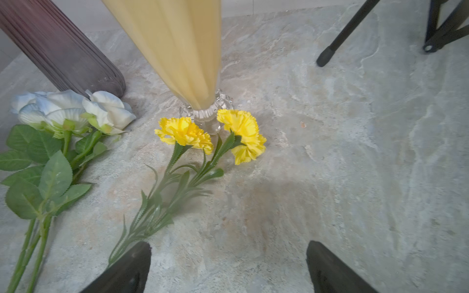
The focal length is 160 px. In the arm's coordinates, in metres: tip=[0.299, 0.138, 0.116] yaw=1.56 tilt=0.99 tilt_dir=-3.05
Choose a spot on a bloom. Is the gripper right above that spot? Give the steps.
Bloom: pixel (183, 130)
Spot straight below the gripper: (244, 249)
Offset right in the picture ≈ -0.066 m
Offset up in the picture ≈ 0.117 m
Picture right, in the arm's axes = (cos(yaw), sin(yaw)) = (cos(1.56), sin(1.56)) = (0.011, 1.000)
Picture up, in the arm's axes = (-sin(yaw), cos(yaw)) = (-1.000, 0.011)
Move = offset right × picture right + offset up × picture up = -0.066 × (0.011, 1.000) + 0.117 × (-1.000, 0.011) = (-0.118, -0.065) m
Goal = tip + move = (0.299, 0.138) + (-0.118, -0.065) = (0.181, 0.073) m
Length of the move = √((-0.118)² + (-0.065)²) = 0.135 m
Lined up (within 0.02 m)? 0.135 ≥ 0.02, so no
